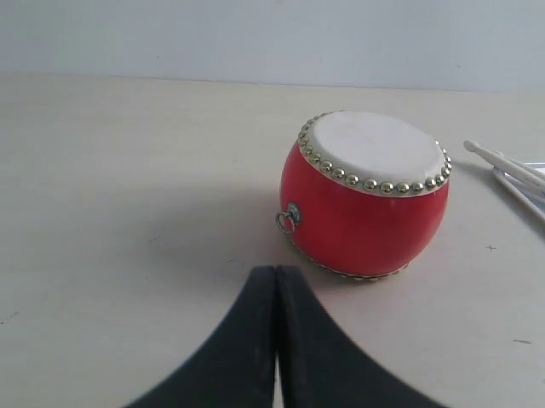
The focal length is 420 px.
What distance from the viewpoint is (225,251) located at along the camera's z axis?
36.3cm

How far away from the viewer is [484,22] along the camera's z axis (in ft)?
2.237

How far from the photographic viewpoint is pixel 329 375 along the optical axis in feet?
0.219

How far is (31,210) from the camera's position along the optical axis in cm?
37.9

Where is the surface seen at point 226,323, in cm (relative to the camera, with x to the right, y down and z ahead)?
(-0.9, 2.8, 8.5)

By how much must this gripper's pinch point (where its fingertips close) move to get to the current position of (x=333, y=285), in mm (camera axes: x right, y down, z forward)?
(50, 51, 226)

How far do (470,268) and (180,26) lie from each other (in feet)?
1.602

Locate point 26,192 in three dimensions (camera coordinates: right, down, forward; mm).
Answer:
(-229, 8, 397)

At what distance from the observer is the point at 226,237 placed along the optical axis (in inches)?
14.86

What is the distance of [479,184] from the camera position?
0.499 m

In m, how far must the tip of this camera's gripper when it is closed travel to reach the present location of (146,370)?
0.194

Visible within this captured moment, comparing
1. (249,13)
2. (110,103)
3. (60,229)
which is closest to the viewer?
(60,229)

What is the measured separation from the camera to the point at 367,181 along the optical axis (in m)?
0.294

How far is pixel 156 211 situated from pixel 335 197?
182mm

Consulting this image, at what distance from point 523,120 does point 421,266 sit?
1.429 feet

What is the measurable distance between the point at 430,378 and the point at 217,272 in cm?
17.3

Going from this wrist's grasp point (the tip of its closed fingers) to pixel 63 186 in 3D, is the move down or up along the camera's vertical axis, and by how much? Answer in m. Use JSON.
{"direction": "up", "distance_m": 0.030}

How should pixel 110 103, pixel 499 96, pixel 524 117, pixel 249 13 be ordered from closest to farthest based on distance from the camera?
pixel 110 103
pixel 249 13
pixel 524 117
pixel 499 96

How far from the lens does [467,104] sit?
703 mm

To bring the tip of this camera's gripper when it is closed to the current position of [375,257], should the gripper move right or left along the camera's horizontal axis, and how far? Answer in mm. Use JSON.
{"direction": "right", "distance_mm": 79}

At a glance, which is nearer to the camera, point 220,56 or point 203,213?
point 203,213

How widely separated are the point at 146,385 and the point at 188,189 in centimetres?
20.4

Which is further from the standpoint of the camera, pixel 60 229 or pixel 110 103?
pixel 110 103

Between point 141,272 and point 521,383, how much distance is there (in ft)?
0.946

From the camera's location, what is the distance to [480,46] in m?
0.708

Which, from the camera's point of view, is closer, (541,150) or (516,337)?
(516,337)

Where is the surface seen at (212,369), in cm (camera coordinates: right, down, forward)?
(-1.0, 3.0, 6.9)
